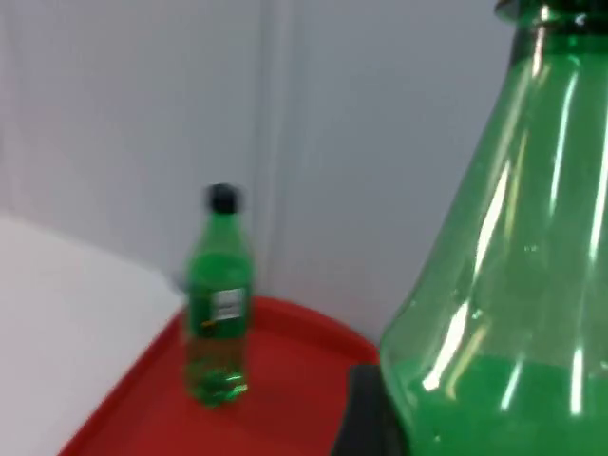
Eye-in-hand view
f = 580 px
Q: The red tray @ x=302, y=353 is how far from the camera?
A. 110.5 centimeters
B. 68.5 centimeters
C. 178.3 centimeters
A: B
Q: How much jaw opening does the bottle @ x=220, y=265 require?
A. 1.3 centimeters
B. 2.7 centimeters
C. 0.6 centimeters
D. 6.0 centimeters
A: D
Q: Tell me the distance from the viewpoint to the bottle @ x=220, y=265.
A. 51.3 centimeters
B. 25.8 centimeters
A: A
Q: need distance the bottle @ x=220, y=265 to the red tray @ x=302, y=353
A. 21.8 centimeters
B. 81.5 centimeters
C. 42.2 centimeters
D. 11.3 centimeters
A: A
